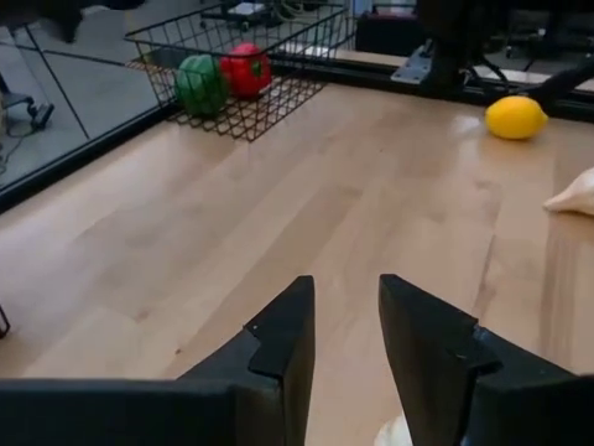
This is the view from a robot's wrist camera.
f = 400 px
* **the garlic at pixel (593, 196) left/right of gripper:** right
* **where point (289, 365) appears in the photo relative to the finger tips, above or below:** below
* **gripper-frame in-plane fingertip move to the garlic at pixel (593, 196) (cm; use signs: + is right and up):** (26.6, -4.7)
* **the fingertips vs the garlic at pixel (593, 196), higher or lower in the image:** lower
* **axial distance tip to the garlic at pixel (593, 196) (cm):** 27.5
